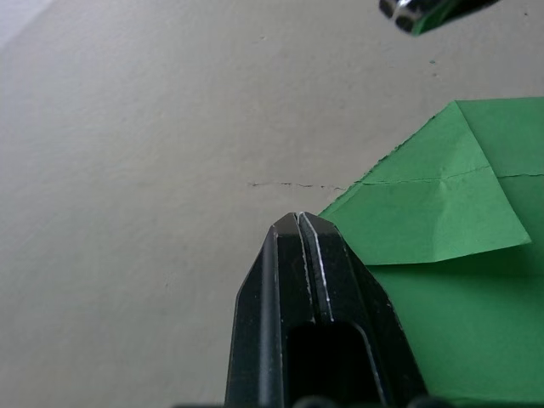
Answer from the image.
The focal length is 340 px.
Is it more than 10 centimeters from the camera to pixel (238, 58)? yes
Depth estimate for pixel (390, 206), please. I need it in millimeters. 104 millimeters
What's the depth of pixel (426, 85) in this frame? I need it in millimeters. 134 millimeters
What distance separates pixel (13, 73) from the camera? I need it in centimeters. 14.0 centimeters
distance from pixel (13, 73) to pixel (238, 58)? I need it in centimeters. 9.6 centimeters
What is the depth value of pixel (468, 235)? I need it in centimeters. 9.3 centimeters
